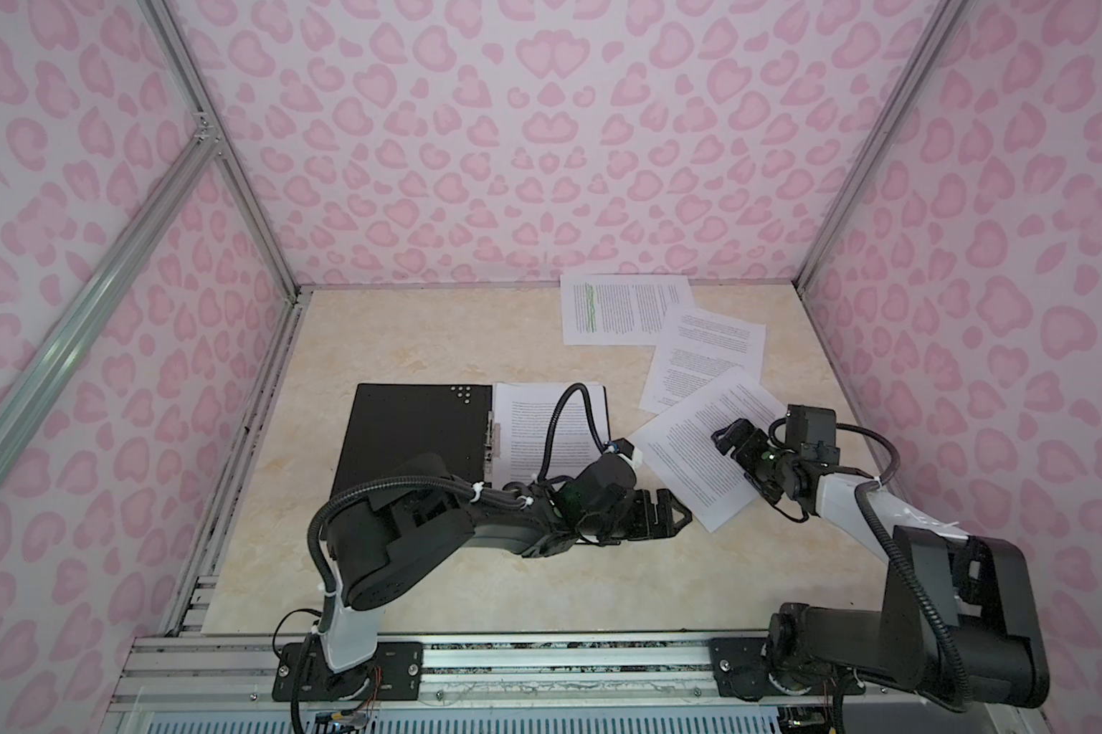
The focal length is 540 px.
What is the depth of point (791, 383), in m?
1.063
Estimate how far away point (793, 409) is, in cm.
75.9
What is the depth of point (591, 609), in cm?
80.5
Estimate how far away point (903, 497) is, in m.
0.961
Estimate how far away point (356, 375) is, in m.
1.090
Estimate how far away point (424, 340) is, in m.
1.145
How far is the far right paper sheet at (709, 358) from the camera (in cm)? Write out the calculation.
Actual span ~ 22.1 cm
Endpoints: (654, 354), (764, 363)
Span in the image = sqrt((764 - 654)**2 + (363 - 354)**2) = 110 px
Distance from the camera = focal length * actual span / span in the image = 540 * 22.1 / 110 = 108.5 cm
